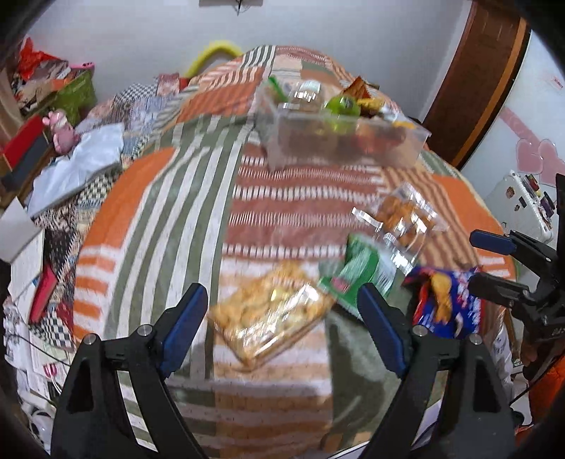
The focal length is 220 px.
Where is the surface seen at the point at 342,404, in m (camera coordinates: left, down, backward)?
(-0.041, 0.123, -0.110)

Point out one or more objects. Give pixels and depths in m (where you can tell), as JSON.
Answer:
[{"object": "pink toy", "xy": [62, 131]}, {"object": "clear plastic bin", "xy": [339, 141]}, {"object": "blue chip bag", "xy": [445, 304], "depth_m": 0.132}, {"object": "green packet", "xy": [360, 272], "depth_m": 0.160}, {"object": "wooden door", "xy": [473, 81]}, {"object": "quilted bed", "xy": [170, 212], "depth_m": 0.206}]

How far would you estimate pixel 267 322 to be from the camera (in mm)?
127

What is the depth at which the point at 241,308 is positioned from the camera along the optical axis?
13.1 cm

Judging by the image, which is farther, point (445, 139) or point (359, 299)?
point (445, 139)

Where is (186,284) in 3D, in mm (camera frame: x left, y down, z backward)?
(80, 46, -162)

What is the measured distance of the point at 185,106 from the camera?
40.8 cm

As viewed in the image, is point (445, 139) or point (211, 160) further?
point (445, 139)

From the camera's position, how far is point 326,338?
14.6 centimetres

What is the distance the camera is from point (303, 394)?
116mm

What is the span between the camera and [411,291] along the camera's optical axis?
0.552ft

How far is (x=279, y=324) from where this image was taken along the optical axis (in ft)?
0.42

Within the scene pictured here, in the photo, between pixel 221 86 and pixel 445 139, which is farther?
pixel 445 139

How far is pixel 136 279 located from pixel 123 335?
0.172 ft

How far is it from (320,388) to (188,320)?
0.10 meters

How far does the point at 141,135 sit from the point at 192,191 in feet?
1.79

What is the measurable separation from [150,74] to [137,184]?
4.937 feet

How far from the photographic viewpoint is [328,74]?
20.03 inches
